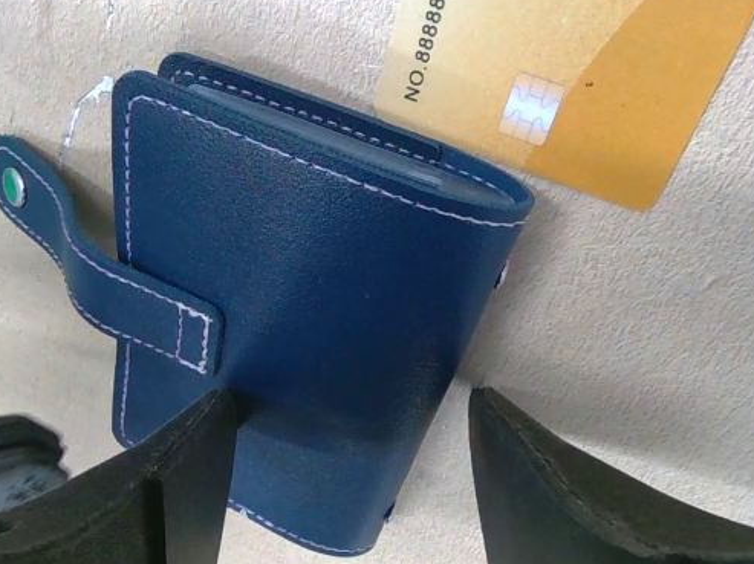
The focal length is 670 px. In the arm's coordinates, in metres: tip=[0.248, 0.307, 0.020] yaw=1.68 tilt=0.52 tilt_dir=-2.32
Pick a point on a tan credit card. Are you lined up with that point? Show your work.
Tan credit card: at (560, 54)
Spot straight below the gripper: (352, 401)
Error right in the image ~ 0.034 m
Error up in the image ~ 0.074 m
Image right, in the arm's axes = (cos(yaw), sin(yaw)) = (cos(1.68), sin(1.68)) = (-0.109, 0.994)
Image up, in the arm's axes = (-sin(yaw), cos(yaw)) = (-0.994, -0.109)
Move = error right * image right + error up * image up = 0.034 * (-0.109, 0.994) + 0.074 * (-0.994, -0.109) = (-0.077, 0.026) m
New position = tip + move = (0.248, 0.307) + (-0.077, 0.026) = (0.171, 0.333) m
Distance to move = sqrt((-0.077)**2 + 0.026**2) = 0.081 m
Lined up (within 0.02 m)? 0.081 >= 0.02, so no
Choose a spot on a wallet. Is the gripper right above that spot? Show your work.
Wallet: at (317, 230)
Spot straight below the gripper: (352, 401)
Error right in the image ~ -0.001 m
Error up in the image ~ 0.046 m
Image right, in the arm's axes = (cos(yaw), sin(yaw)) = (cos(1.68), sin(1.68)) = (-0.109, 0.994)
Image up, in the arm's axes = (-sin(yaw), cos(yaw)) = (-0.994, -0.109)
Move = error right * image right + error up * image up = -0.001 * (-0.109, 0.994) + 0.046 * (-0.994, -0.109) = (-0.046, -0.006) m
New position = tip + move = (0.248, 0.307) + (-0.046, -0.006) = (0.202, 0.301) m
Distance to move = sqrt((-0.046)**2 + (-0.006)**2) = 0.046 m
Lined up (within 0.02 m)? 0.046 >= 0.02, so no
